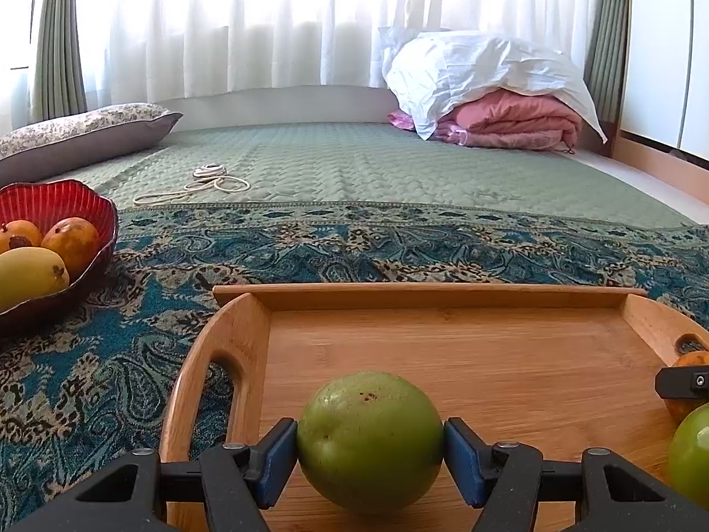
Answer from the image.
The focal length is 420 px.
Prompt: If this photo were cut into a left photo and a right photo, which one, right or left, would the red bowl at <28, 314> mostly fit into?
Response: left

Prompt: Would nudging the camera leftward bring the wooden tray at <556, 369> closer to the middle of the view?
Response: no

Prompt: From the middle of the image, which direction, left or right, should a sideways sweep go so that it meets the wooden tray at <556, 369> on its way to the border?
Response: right

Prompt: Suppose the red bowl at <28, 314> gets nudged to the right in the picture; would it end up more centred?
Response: yes

